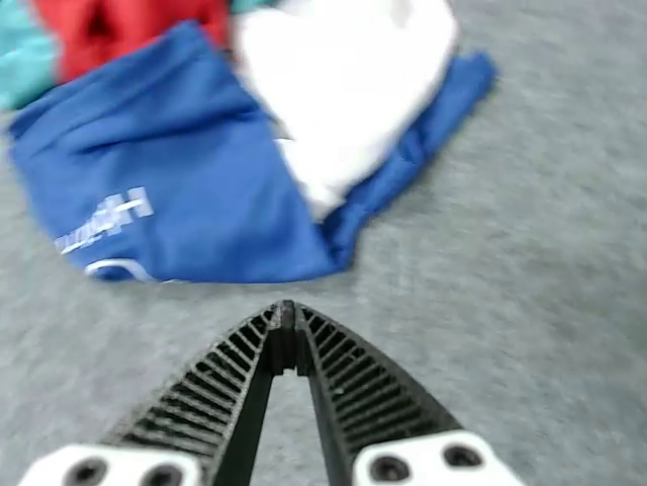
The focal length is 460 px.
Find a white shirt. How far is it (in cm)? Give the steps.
Pixel: (345, 77)
Edges: (277, 119), (456, 25)
Size in pixels = √((456 − 277)² + (119 − 25)²) = 202 px
Physical size ≈ 12.6 cm
Depth = focal length × physical size / size in pixels = 460 × 12.6 / 202 = 28.7 cm
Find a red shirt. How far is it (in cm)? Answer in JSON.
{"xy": [121, 24], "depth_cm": 26.8}
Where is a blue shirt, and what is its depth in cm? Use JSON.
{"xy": [182, 172], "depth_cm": 26.8}
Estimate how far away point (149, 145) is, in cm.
26.9
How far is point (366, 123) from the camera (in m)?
0.25
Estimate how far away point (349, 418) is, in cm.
8.5
